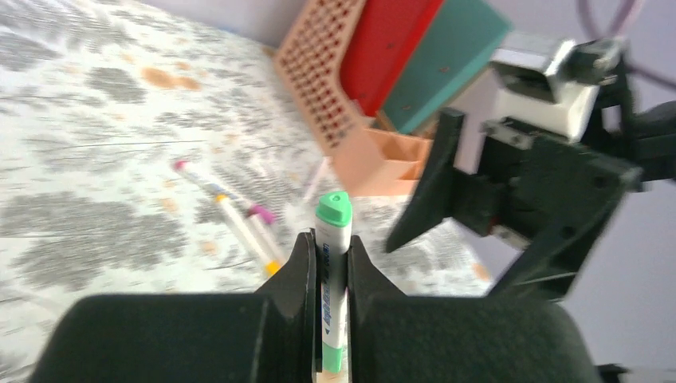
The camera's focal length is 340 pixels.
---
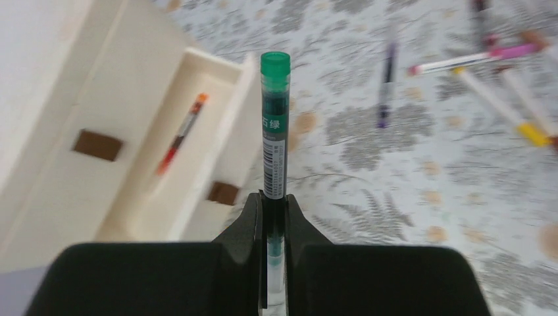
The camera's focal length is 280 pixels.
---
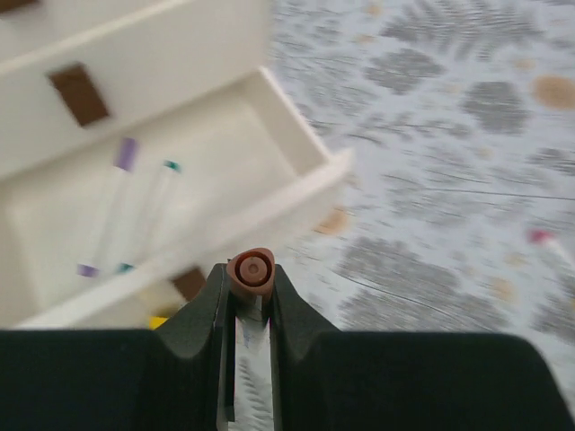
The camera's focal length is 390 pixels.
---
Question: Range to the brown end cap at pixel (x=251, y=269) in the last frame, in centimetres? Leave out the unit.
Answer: 12.0

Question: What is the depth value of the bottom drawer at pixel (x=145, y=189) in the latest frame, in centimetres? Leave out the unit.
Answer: 32.3

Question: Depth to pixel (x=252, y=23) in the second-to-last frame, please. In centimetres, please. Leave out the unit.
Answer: 45.3

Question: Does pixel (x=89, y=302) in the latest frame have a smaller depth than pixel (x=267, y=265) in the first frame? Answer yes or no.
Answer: yes

